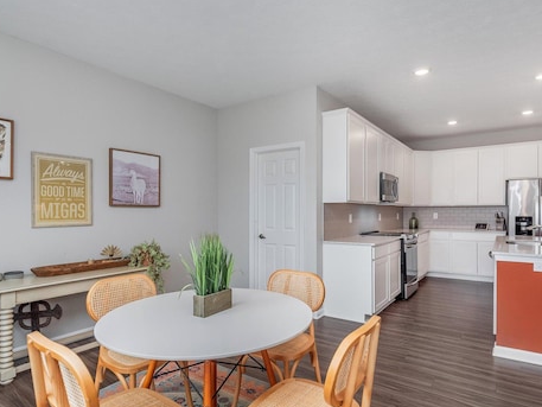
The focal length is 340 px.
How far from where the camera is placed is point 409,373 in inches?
102

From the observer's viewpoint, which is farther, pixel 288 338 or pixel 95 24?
pixel 95 24

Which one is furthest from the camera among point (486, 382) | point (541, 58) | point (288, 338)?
point (541, 58)

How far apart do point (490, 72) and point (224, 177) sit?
3.34 meters

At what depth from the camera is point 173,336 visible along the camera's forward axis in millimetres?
1430

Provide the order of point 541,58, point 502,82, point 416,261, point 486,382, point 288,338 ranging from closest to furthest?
point 288,338
point 486,382
point 541,58
point 502,82
point 416,261

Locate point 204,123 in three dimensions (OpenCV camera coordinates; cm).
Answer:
(-92, -110, 469)

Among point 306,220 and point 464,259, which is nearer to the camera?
point 306,220

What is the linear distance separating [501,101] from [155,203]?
464cm

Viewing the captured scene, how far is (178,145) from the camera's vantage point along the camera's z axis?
429 centimetres

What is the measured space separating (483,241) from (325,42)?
462 cm

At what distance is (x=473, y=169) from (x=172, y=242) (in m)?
5.31

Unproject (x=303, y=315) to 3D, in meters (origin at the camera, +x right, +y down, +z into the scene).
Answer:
(0.17, 0.58, 1.75)

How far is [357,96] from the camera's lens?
4.37 metres

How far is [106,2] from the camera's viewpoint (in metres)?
2.42

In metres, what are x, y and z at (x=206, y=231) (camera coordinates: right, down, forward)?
(-0.89, 0.40, 4.66)

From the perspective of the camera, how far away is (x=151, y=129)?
3975 millimetres

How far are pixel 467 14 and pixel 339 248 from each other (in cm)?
250

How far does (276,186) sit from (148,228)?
165 centimetres

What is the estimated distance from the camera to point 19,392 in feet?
7.55

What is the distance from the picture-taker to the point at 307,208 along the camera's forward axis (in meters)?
4.02

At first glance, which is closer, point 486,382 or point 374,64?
point 486,382

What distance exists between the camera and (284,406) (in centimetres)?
141
